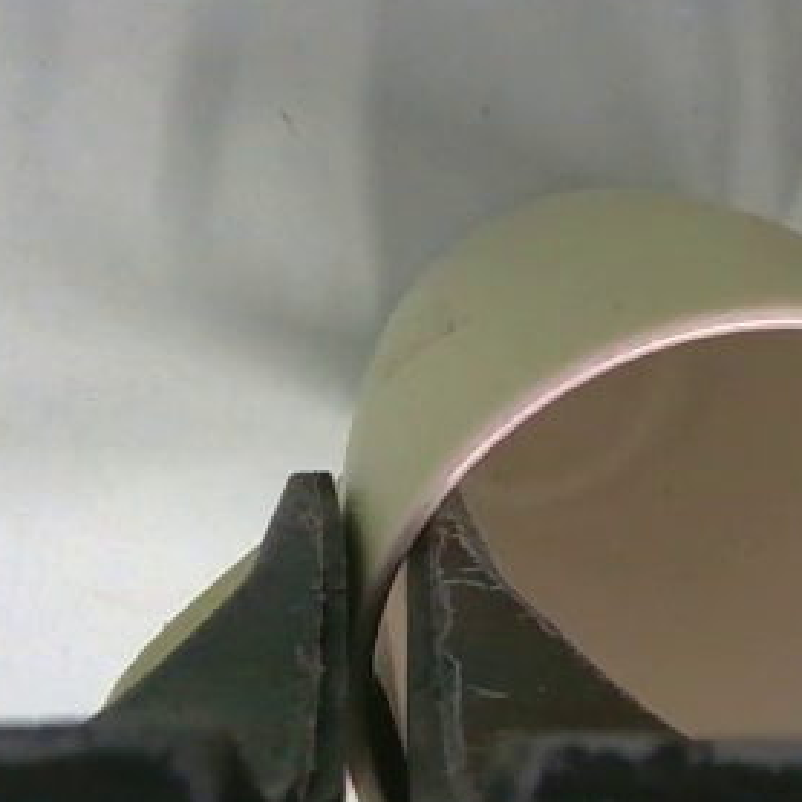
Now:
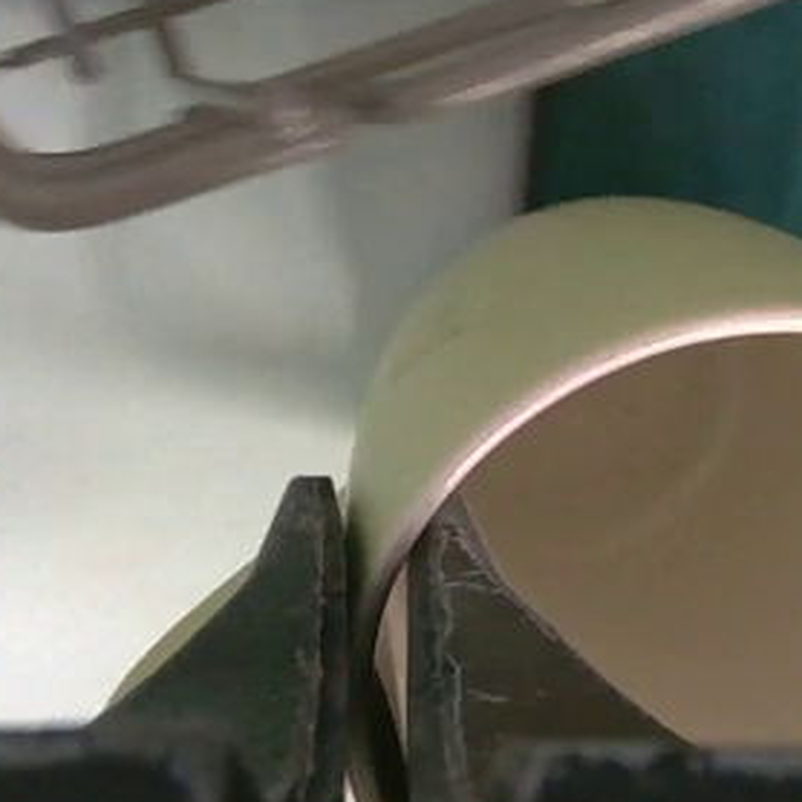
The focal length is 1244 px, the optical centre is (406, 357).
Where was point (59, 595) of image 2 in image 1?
[339, 431]
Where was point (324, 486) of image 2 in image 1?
on the gripper
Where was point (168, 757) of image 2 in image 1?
on the gripper
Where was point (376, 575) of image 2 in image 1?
on the gripper
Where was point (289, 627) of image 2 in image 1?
on the gripper
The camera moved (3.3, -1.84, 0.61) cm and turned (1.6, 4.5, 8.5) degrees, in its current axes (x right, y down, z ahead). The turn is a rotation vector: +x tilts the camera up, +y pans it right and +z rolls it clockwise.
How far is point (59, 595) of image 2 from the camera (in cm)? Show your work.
In image 1: (339, 431)
Lens distortion: small
Without the rotation = (339, 431) rotated by (-1.6, -4.5, -8.5) degrees = (255, 483)
Shift in x = 255 - 59 = 196 px
Pixels from centre = 255 - 406 = -151 px
Depth = (focal length * move right - pixels from centre * move ahead) / shift = (1244 * 3.3 - (-151) * 0.61) / 196 = (4105.2 - (-92.11)) / 196 = 4197.31 / 196 = 21.4 cm
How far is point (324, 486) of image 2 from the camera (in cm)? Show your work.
In image 1: it moves with the camera, so can't triangulate
Depth ≈ 14.0 cm
